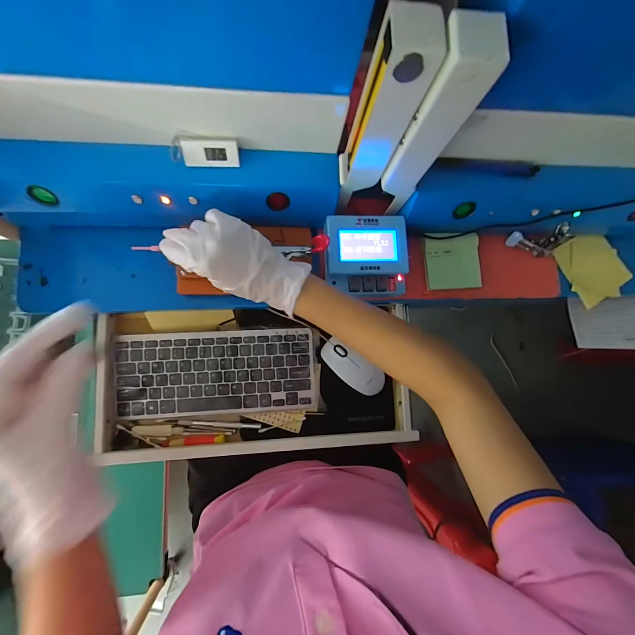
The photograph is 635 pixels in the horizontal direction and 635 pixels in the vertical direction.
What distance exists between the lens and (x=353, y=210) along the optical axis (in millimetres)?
397

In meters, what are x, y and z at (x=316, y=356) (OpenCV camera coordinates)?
(-0.002, 0.059, 0.449)

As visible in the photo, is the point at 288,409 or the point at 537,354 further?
the point at 537,354

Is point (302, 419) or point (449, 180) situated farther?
point (302, 419)

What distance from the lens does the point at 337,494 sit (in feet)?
1.19

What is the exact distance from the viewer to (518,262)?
0.41 meters

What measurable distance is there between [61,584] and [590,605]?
34.9 centimetres

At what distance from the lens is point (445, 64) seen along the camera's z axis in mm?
201

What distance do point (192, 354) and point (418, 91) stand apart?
15.53 inches

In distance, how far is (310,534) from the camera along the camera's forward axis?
0.27 m

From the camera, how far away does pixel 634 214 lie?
0.38m

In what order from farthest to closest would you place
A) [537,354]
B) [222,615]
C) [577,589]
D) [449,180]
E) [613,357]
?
[537,354] > [613,357] > [449,180] > [222,615] > [577,589]

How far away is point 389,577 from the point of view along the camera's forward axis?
0.697ft

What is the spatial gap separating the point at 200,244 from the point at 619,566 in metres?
0.37

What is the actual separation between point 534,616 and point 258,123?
43.7 cm

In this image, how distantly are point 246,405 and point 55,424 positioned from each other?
250 millimetres

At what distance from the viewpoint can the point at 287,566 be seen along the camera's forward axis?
0.25 m

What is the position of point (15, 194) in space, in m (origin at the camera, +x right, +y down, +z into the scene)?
(-0.340, -0.139, 0.335)

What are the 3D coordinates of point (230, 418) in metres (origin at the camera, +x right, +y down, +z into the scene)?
(-0.126, 0.147, 0.433)

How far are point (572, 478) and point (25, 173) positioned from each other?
1.15m

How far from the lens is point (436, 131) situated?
0.25 meters

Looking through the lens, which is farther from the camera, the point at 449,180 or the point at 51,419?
the point at 449,180

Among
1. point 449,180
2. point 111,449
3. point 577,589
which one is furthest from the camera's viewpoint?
point 111,449
